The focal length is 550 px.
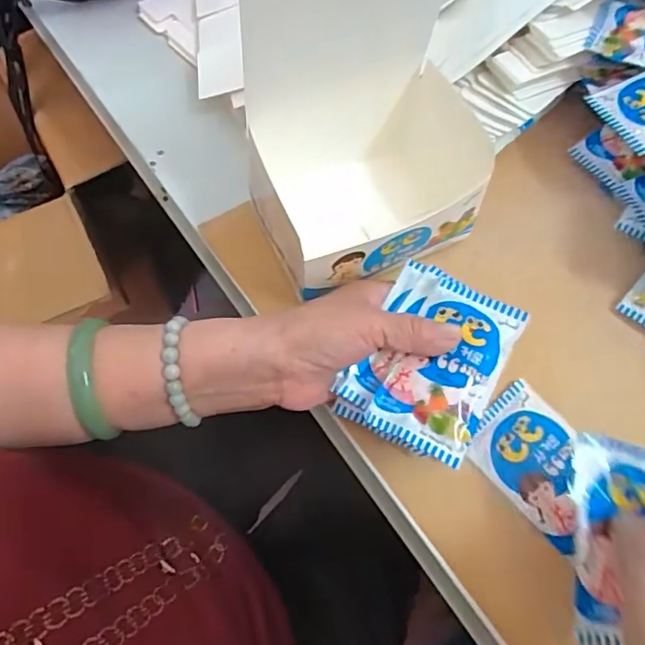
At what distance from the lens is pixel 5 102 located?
679 mm

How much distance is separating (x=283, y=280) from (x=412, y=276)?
0.313 feet

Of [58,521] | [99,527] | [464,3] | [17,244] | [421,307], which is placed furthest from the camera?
[17,244]

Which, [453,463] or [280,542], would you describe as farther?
[280,542]

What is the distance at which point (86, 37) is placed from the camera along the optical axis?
50.0 centimetres

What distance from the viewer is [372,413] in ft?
1.090

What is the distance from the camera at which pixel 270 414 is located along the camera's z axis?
57.2cm

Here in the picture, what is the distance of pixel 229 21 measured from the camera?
19.41 inches

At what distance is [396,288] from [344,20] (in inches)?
6.95

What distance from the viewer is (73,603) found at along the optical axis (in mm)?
259

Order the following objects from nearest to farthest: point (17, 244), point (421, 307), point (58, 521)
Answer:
point (58, 521) < point (421, 307) < point (17, 244)

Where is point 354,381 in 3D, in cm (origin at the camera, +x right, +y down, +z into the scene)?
(1.9, 3.6, 34.4)

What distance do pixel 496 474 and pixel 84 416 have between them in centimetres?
25.9

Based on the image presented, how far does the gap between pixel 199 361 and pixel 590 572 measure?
234 mm

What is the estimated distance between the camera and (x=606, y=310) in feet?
1.402

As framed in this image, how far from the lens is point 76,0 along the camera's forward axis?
0.518m

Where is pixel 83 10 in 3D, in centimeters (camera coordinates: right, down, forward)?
(-23.4, -30.6, 51.2)

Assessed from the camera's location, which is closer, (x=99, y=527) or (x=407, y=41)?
(x=99, y=527)

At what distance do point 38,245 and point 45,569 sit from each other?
0.374m

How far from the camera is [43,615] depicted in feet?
0.791

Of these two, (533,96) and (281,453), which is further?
(281,453)

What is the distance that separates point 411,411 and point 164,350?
0.148 metres

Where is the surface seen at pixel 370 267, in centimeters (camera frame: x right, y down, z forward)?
(3.3, -3.8, 38.7)
